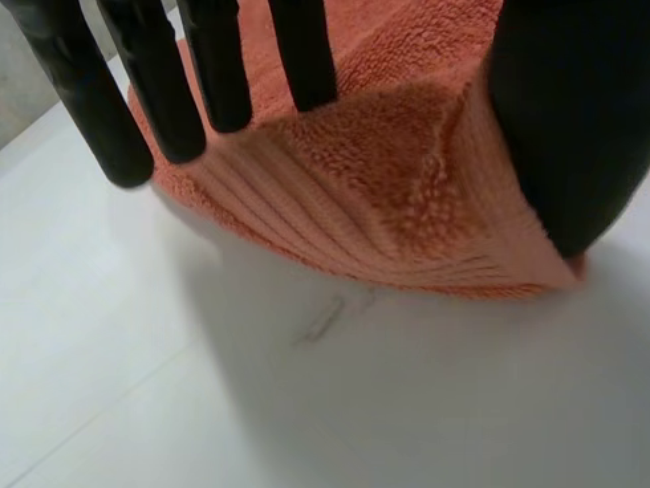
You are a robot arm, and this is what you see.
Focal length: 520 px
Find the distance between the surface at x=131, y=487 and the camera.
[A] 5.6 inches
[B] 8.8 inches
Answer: [A]
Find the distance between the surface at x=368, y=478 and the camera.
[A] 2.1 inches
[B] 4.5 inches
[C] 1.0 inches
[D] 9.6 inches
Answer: [B]
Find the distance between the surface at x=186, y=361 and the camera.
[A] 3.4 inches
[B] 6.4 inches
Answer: [B]
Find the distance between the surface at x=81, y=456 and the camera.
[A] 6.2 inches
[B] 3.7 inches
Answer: [A]
